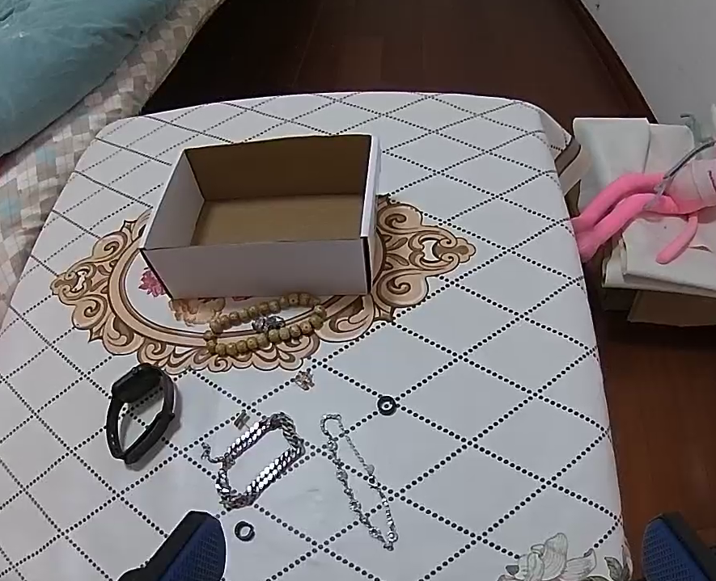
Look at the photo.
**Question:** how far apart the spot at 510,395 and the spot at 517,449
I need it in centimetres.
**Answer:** 4.2cm

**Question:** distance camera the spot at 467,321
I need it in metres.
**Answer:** 0.384m

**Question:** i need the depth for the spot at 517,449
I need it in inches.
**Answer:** 12.7in

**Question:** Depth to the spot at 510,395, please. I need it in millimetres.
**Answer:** 346mm

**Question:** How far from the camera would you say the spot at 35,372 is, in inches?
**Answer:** 15.4in

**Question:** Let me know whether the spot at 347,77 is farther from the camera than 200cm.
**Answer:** No

